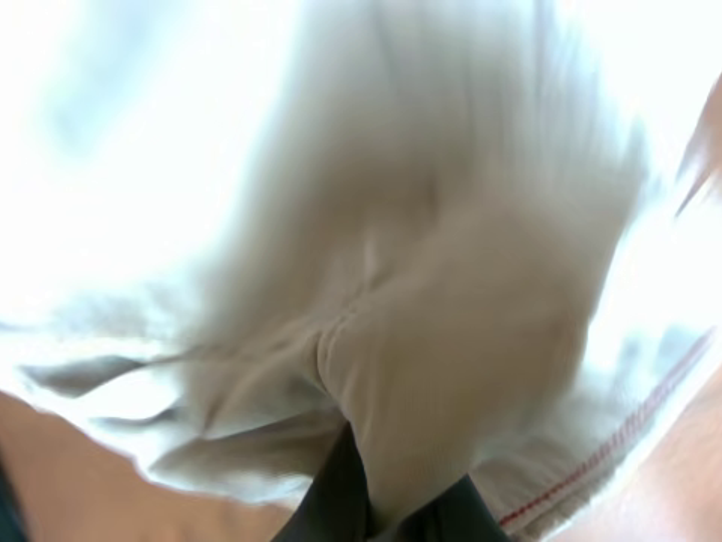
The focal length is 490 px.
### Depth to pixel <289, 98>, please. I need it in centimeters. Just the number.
15.3

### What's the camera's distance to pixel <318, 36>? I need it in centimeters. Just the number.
14.4

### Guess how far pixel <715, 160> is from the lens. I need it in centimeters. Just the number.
15.0

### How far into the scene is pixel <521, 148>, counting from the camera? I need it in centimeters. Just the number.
14.7

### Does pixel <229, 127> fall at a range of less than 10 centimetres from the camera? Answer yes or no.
No

